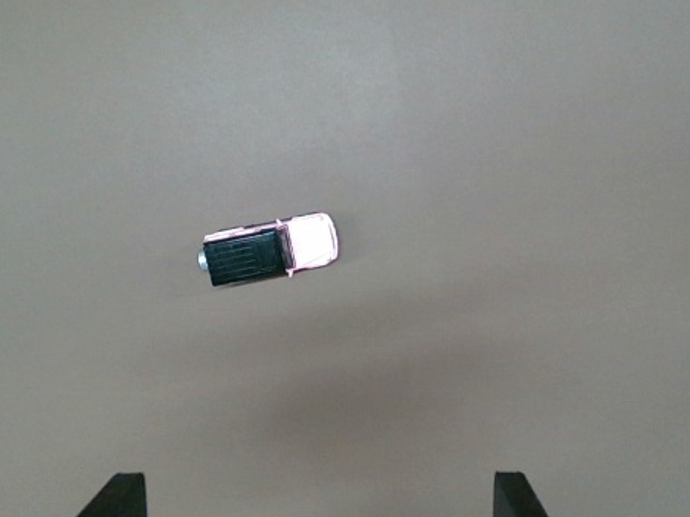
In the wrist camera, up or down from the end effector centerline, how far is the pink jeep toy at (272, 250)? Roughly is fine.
Up: 0.04m.

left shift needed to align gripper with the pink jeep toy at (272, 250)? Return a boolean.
True

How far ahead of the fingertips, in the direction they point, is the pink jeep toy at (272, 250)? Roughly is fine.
0.40m.

